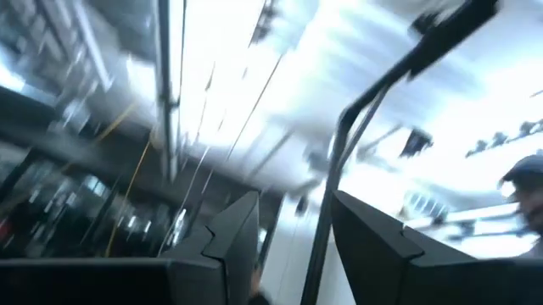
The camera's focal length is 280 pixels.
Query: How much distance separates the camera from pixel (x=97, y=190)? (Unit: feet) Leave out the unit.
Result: 13.3
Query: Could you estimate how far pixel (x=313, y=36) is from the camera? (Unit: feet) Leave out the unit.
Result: 6.6
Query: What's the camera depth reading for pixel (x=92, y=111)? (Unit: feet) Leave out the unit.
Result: 13.4
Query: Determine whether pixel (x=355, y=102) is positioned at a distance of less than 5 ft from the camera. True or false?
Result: True
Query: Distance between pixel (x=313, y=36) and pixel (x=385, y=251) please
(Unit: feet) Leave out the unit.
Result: 7.1
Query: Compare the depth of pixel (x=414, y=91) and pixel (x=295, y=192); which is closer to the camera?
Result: pixel (x=414, y=91)
